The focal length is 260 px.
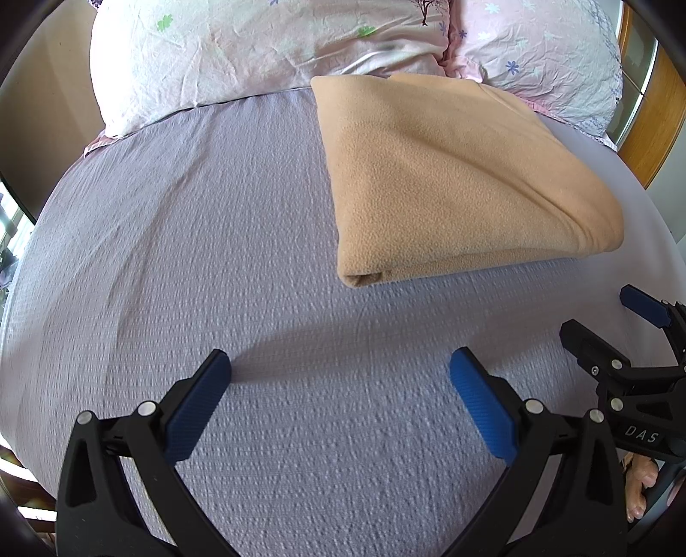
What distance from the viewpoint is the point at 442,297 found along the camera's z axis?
0.412ft

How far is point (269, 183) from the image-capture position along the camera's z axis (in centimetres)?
16.4

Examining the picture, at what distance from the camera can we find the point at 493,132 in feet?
0.441

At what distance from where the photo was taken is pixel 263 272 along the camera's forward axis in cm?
13.0

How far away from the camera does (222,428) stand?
93 millimetres

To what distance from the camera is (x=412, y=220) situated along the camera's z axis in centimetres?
10.3

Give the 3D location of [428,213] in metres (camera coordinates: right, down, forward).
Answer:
(0.036, -0.028, 0.104)

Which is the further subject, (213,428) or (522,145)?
(522,145)

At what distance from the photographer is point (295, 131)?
0.199 metres

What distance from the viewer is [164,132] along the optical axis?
22.9 centimetres

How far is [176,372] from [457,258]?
0.145 metres

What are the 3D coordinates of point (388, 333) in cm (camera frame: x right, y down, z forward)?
(2.1, 2.4, 11.6)

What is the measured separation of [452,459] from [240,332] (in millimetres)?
112

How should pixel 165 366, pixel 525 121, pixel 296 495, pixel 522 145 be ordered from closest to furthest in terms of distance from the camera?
pixel 296 495, pixel 165 366, pixel 522 145, pixel 525 121

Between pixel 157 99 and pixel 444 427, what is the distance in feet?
1.396

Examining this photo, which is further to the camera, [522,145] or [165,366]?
[522,145]
